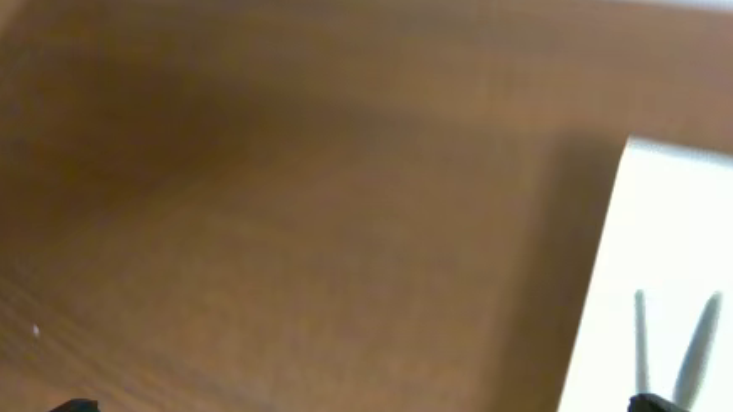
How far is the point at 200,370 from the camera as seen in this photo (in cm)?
36.6

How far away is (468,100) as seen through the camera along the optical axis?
42.0cm

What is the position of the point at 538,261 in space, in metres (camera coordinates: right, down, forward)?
(0.112, 0.036, 0.352)

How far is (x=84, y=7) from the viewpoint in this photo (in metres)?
0.570

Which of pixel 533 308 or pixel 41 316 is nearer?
pixel 533 308

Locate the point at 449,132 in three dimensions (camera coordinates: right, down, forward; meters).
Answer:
(0.062, -0.055, 0.410)

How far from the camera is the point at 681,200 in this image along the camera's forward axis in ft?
1.003

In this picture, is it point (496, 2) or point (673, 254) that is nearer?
point (673, 254)

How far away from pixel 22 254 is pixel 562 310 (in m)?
0.418

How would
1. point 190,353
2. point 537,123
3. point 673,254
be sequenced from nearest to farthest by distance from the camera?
point 673,254, point 190,353, point 537,123

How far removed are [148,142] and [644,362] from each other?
1.341 ft

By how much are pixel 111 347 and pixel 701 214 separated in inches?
15.55

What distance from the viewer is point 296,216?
40.5 centimetres

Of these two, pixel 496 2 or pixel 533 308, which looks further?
pixel 496 2

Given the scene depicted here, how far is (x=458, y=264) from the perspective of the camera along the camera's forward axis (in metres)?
0.362

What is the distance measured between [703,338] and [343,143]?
0.273 m

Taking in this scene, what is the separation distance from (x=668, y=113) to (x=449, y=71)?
0.160 metres

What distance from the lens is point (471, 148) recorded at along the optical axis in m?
0.400

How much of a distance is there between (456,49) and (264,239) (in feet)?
0.705

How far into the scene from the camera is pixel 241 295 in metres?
0.385

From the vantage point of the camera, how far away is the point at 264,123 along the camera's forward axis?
0.452m

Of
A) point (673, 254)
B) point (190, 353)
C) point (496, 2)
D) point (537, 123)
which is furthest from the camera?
point (496, 2)

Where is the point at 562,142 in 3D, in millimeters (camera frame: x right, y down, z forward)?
(138, -45, 387)
